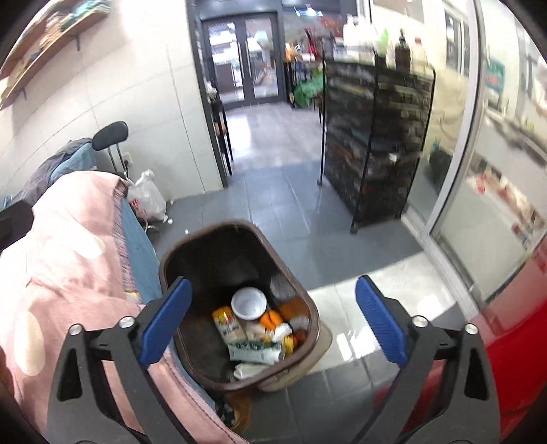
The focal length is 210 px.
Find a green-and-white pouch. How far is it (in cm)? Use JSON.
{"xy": [254, 352], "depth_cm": 38.9}
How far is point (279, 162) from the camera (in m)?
1.917
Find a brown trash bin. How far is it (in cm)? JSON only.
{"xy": [205, 235], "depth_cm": 40.6}
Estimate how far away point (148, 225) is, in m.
1.144
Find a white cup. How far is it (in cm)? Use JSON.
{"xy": [249, 303], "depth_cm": 53.0}
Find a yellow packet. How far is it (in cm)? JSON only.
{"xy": [227, 324], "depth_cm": 47.8}
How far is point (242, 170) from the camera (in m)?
1.867
